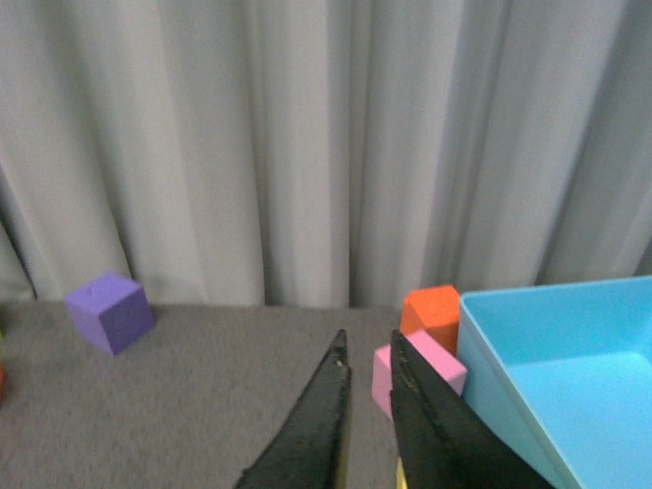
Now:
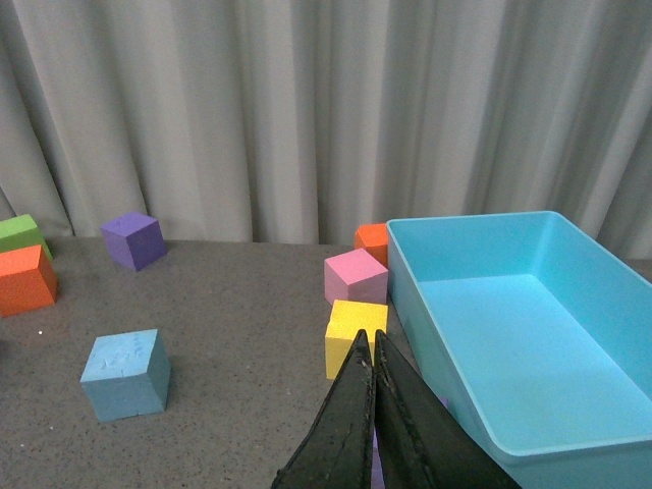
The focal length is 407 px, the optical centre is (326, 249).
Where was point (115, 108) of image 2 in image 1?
[84, 141]
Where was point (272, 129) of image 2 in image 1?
[294, 167]
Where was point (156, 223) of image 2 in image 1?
[139, 291]
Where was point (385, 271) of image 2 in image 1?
[462, 370]
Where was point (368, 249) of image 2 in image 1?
[430, 331]
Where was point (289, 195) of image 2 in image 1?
[315, 248]
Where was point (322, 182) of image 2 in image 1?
[355, 230]
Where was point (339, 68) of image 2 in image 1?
[383, 86]
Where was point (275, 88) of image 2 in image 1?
[300, 113]
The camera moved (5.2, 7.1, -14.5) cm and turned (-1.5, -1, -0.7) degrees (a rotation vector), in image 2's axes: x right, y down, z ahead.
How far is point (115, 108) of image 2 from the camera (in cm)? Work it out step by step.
Same point in image 1: (84, 141)
Lens distortion: small
Without the rotation = (84, 141) rotated by (1.5, 1, 0.7) degrees = (93, 128)
Shift in x = 93 - 115 = -22 px
Pixels from centre = 93 - 326 = -233 px
Depth = (focal length * move right - pixels from centre * move ahead) / shift = (407 * 5.2 - (-233) * (-14.5)) / (-22) = (2116.4 - 3378.5) / (-22) = -1262.1 / (-22) = 57.4 cm
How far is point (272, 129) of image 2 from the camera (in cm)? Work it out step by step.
Same point in image 1: (294, 167)
Lens distortion: small
Without the rotation = (294, 167) rotated by (1.5, 1, 0.7) degrees = (302, 156)
Shift in x = 302 - 272 = 30 px
Pixels from centre = 302 - 326 = -24 px
Depth = (focal length * move right - pixels from centre * move ahead) / shift = (407 * 5.2 - (-24) * (-14.5)) / 30 = (2116.4 - 348) / 30 = 1768.4 / 30 = 58.9 cm
